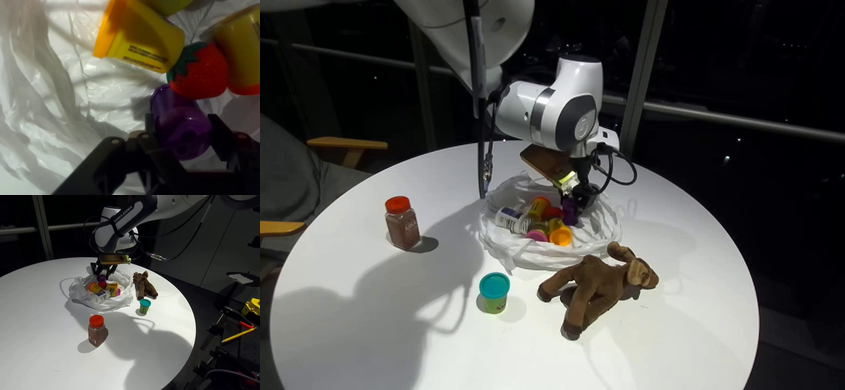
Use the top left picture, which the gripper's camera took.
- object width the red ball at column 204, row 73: 44 millimetres
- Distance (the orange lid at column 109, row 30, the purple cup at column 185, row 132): 85 millimetres
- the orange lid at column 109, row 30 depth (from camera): 122 millimetres
